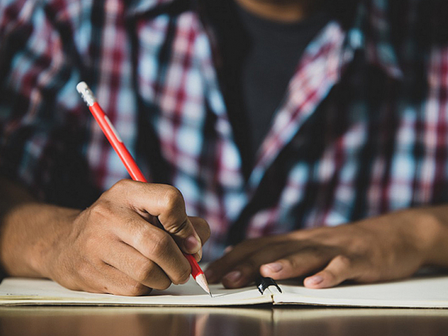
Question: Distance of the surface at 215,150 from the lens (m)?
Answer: 0.826

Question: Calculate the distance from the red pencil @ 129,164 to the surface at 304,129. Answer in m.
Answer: 0.292

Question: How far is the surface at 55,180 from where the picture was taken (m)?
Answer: 0.803

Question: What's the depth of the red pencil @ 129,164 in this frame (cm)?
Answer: 57.0

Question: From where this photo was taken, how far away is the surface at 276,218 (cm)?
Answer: 82.7

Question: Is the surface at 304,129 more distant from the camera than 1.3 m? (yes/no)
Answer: No.

